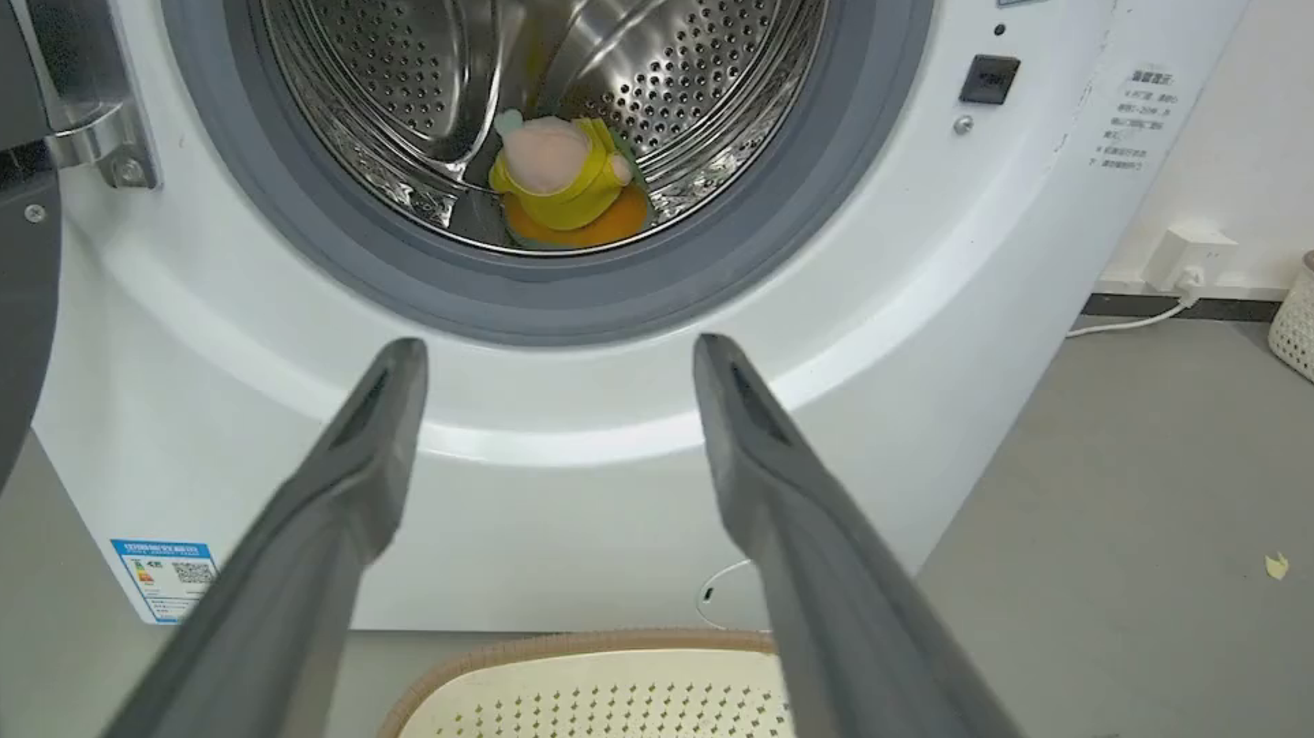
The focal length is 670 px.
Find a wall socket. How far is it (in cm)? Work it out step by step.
Position in the image: (1190, 248)
Endpoints: (1168, 292), (1210, 226)
Size in pixels = sqrt((1210 - 1168)^2 + (292 - 226)^2) = 78 px
Real size: about 11.3 cm
Distance from the camera = focal length * real size / size in pixels = 670 * 11.3 / 78 = 97.1 cm
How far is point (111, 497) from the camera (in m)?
0.43
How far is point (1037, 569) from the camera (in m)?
0.65
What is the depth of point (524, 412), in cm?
42.2
